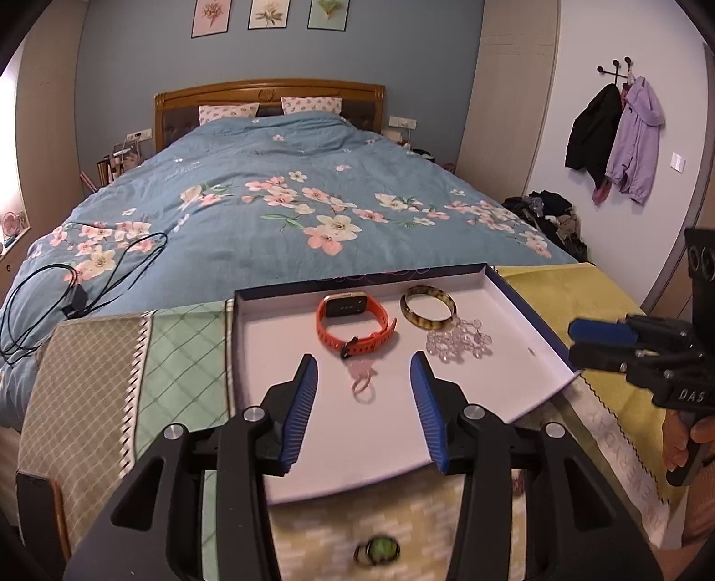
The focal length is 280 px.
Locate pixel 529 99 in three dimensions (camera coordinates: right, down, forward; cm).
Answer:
(125.5, -139.9, 140.4)

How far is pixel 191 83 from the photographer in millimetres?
1383

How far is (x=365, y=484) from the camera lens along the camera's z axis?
129 millimetres

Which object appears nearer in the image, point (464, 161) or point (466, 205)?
point (466, 205)

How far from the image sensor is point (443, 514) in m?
0.135

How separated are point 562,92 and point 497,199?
1.078 m

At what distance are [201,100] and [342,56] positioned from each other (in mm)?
1101

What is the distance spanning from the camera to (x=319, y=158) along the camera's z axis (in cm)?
115.4

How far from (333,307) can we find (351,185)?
2.345 ft

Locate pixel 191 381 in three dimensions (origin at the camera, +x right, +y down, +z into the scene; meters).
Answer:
(-0.137, 0.075, 0.193)

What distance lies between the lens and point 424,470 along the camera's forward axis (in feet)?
0.534

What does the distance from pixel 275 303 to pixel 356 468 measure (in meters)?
0.165

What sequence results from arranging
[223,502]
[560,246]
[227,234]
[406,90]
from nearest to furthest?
[223,502], [227,234], [560,246], [406,90]

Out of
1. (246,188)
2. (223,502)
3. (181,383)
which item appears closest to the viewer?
(223,502)

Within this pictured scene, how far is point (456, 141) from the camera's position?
2280mm

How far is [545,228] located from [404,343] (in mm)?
1548

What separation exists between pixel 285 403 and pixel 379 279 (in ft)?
0.712

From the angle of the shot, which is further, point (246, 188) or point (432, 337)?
point (246, 188)

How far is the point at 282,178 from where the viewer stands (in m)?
0.733

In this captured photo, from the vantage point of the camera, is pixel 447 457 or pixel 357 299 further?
pixel 357 299

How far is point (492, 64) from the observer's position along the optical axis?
5.225ft

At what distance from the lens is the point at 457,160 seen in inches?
94.94

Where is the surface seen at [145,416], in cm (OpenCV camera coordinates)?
(-16.8, 9.9, 15.6)
